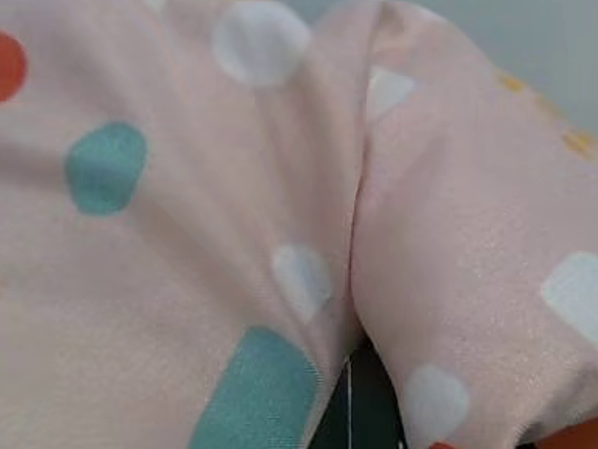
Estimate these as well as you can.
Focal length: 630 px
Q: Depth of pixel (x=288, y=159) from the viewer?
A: 11.3cm
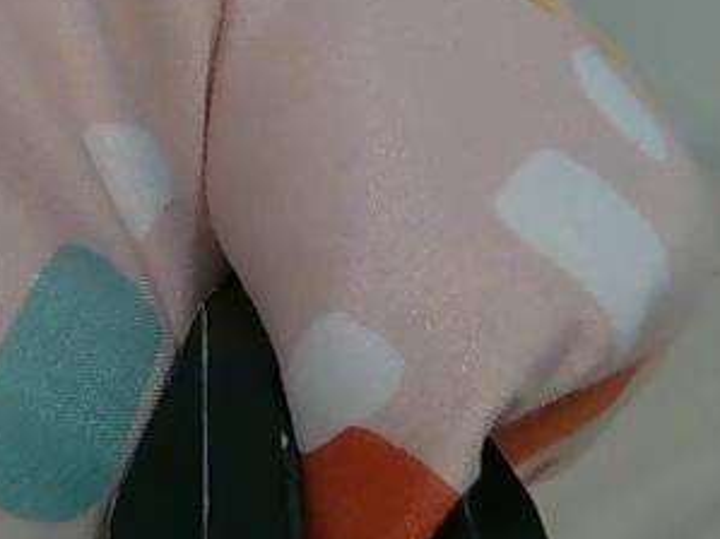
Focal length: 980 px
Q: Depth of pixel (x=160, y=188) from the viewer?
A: 9.9cm
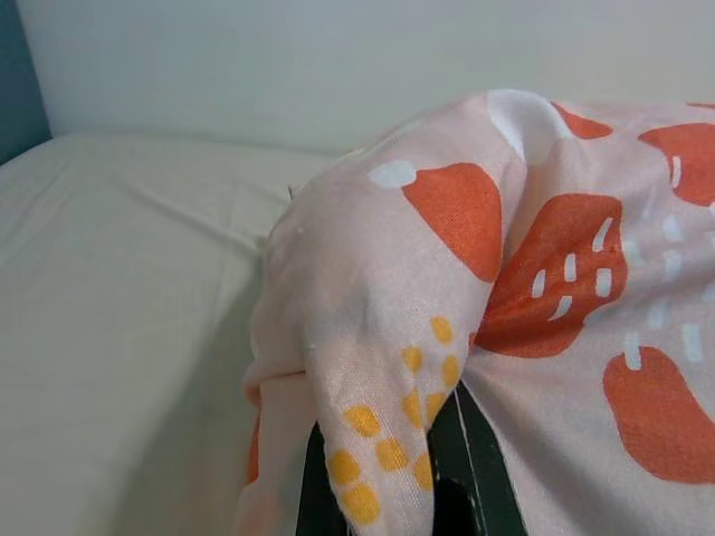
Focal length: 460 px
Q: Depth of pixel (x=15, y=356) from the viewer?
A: 37.0cm
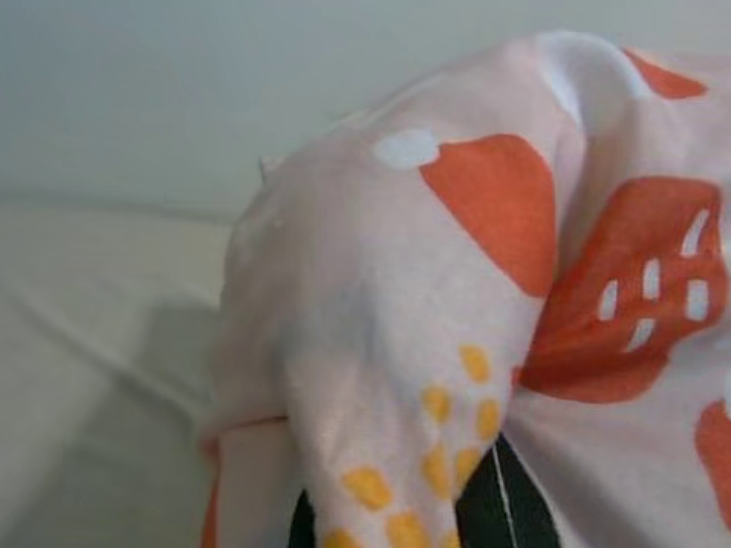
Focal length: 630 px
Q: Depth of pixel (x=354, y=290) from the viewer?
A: 7.2cm
